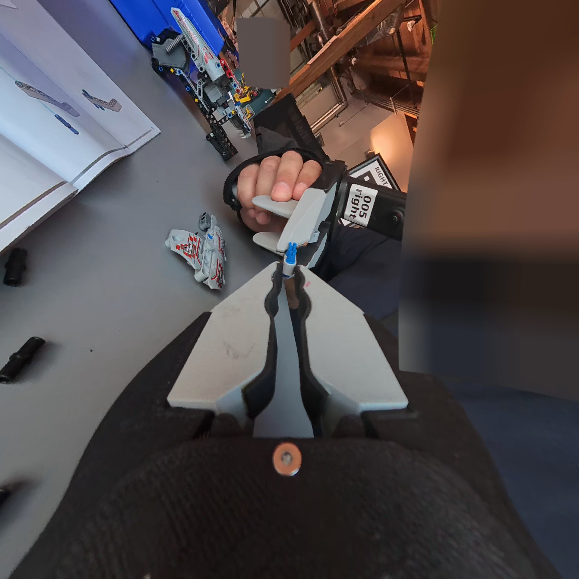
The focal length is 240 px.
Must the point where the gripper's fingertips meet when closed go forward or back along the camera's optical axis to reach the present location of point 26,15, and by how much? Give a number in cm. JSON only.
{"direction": "forward", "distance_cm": 3.1}

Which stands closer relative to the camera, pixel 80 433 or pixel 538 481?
pixel 80 433

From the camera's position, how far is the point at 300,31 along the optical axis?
15.485ft

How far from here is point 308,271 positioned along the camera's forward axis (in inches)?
4.85

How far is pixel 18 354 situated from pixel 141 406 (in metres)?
0.058

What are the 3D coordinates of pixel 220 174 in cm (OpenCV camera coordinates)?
(-10.7, -17.9, 37.9)

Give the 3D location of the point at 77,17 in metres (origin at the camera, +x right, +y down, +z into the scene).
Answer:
(-0.217, -0.280, 0.249)

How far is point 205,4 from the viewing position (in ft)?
6.291

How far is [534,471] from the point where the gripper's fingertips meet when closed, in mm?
235

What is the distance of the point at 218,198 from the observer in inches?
12.60

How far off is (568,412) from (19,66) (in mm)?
435

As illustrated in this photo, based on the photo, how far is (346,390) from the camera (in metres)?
0.067

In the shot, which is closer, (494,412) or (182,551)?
(182,551)

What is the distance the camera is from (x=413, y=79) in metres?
4.070

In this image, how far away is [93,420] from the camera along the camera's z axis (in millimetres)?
95

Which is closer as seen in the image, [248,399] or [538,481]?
[248,399]

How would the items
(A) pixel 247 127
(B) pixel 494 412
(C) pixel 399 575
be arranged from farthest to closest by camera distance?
(A) pixel 247 127
(B) pixel 494 412
(C) pixel 399 575

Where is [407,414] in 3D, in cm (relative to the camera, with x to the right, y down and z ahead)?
(3.0, 3.2, 6.2)

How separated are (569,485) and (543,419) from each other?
1.69 inches

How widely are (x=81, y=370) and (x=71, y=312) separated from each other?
0.026 m

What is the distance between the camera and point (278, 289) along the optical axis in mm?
123

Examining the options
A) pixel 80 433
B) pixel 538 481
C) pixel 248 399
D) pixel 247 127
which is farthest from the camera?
pixel 247 127

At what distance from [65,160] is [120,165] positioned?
0.063m

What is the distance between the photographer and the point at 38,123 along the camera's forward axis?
12.4 cm

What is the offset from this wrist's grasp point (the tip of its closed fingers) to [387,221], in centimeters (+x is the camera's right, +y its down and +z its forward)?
(10.3, -5.6, 10.2)

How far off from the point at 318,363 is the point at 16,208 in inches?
5.07

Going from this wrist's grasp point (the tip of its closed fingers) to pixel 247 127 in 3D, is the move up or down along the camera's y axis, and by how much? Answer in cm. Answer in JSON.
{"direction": "up", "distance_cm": 26.0}
